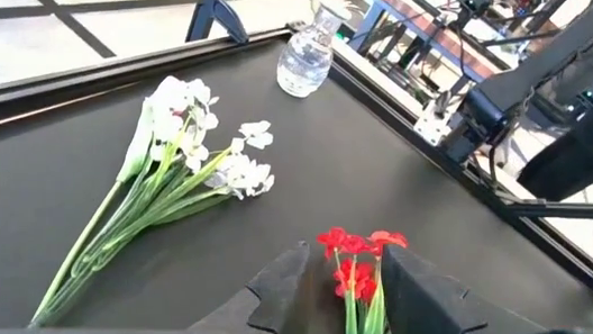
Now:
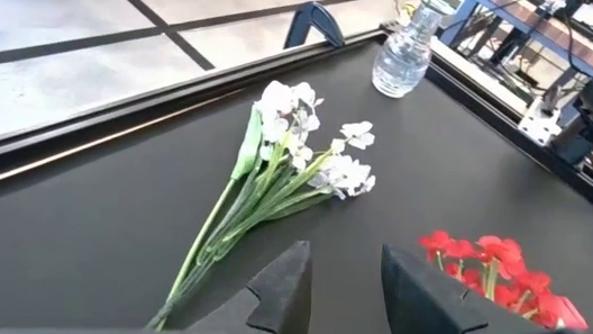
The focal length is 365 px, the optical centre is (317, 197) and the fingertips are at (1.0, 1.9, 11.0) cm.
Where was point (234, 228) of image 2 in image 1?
[118, 234]
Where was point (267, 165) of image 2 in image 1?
[158, 166]
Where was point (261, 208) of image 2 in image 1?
[149, 212]
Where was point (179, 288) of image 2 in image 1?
[48, 303]
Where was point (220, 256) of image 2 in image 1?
[100, 266]
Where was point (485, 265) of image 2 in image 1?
[376, 259]
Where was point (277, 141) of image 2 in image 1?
[169, 140]
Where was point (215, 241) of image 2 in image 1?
[94, 249]
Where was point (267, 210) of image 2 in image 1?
[157, 214]
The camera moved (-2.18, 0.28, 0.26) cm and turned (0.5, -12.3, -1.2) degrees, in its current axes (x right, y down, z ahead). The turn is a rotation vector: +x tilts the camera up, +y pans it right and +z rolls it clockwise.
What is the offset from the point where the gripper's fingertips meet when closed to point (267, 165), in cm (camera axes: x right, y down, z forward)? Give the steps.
Same point in image 1: (158, 166)
Lens distortion: small
With the camera's turn undone = (158, 166) rotated by (-0.5, 12.3, 1.2) degrees = (245, 169)
Parallax in x = 245 - 267 = -22 px
Pixels from centre = 245 - 317 = -72 px
Depth = (focal length × move right - pixels from centre × move ahead) / parallax = (365 × (-2.18) - (-72) × 0.26) / (-22) = (-795.7 - (-18.72)) / (-22) = -776.98 / (-22) = 35.3 cm
Right of the camera = (x - centre x) × depth / focal length = (267 - 317) × 35.3 / 365 = -4.8 cm
Down from the camera = (y - centre y) × depth / focal length = (165 - 197) × 35.3 / 365 = -3.1 cm
Offset = (right, down, depth) - fingertips = (-4.8, -3.1, 35.3) - (1.0, 1.9, 11.0) = (-5.8, -5.0, 24.3) cm
Would the fingertips close on that exact spot? no
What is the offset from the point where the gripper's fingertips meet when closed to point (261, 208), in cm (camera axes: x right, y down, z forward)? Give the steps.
Same point in image 1: (149, 212)
Lens distortion: small
With the camera's turn undone = (149, 212) rotated by (-0.5, 12.3, 1.2) degrees = (236, 212)
Parallax in x = 236 - 261 = -25 px
Pixels from centre = 236 - 317 = -81 px
Depth = (focal length × move right - pixels from centre × move ahead) / parallax = (365 × (-2.18) - (-81) × 0.26) / (-25) = (-795.7 - (-21.06)) / (-25) = -774.64 / (-25) = 31.0 cm
Right of the camera = (x - centre x) × depth / focal length = (261 - 317) × 31.0 / 365 = -4.8 cm
Down from the camera = (y - centre y) × depth / focal length = (208 - 197) × 31.0 / 365 = 0.9 cm
Offset = (right, down, depth) - fingertips = (-4.8, 0.9, 31.0) - (1.0, 1.9, 11.0) = (-5.8, -1.0, 20.0) cm
Would the fingertips close on that exact spot? no
